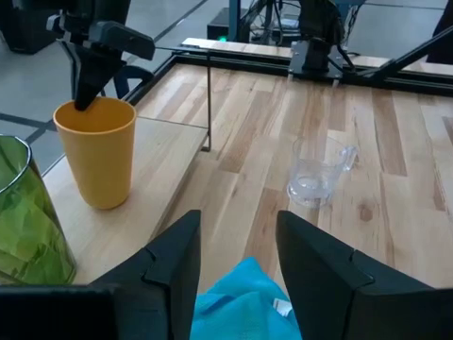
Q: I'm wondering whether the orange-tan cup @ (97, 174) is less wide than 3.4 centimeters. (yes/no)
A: No.
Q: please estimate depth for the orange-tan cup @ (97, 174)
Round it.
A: Approximately 34 centimeters.
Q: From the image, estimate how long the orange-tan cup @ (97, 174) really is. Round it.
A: Approximately 13 centimeters.
